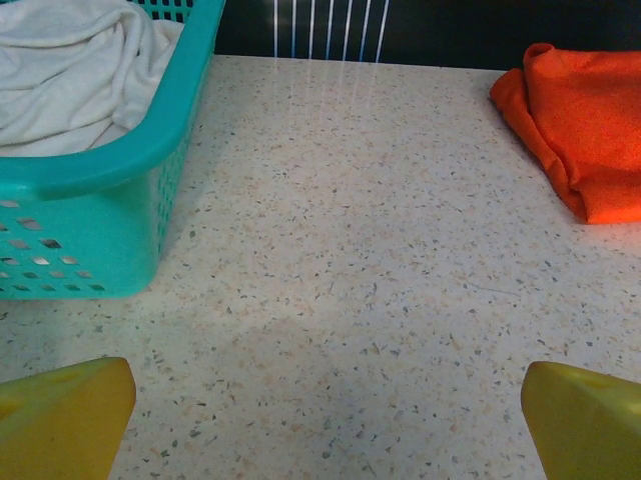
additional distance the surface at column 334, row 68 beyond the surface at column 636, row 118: 109 mm
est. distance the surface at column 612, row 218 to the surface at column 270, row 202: 221 mm
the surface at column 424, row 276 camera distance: 218 mm
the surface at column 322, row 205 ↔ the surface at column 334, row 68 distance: 201 mm
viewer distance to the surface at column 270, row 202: 249 mm
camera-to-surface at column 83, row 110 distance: 246 mm
